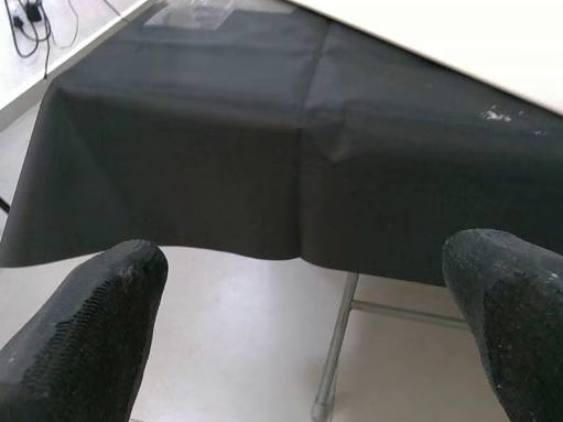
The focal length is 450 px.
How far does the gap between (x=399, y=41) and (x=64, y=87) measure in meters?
0.211

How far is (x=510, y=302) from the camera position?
0.251 feet

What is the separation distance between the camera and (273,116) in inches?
9.46

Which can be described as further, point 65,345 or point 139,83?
point 139,83

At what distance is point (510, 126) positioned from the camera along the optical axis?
0.750 feet

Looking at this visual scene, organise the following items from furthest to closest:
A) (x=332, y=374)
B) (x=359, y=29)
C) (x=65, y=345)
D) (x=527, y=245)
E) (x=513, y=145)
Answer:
(x=332, y=374), (x=359, y=29), (x=513, y=145), (x=527, y=245), (x=65, y=345)

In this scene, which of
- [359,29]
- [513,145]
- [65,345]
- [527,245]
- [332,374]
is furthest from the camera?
[332,374]

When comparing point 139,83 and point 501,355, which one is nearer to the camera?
point 501,355

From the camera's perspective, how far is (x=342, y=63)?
278 millimetres

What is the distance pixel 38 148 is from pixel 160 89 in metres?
0.085

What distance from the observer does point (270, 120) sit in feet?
0.784

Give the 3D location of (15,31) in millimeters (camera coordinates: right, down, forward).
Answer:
(-917, -621, 1519)

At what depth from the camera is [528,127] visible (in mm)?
227

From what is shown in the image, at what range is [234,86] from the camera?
0.263 metres

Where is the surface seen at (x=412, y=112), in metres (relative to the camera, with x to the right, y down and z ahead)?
(0.070, -0.052, 0.239)

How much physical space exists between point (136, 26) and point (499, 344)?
32.8 centimetres

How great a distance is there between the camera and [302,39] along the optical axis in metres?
0.304

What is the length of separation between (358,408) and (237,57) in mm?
795

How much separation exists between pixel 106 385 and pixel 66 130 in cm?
23.3

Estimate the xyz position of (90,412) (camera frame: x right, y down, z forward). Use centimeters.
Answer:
(-2.7, 2.9, 6.5)

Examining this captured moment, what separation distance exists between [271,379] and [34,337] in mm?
944

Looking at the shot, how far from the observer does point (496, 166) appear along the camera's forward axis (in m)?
0.223
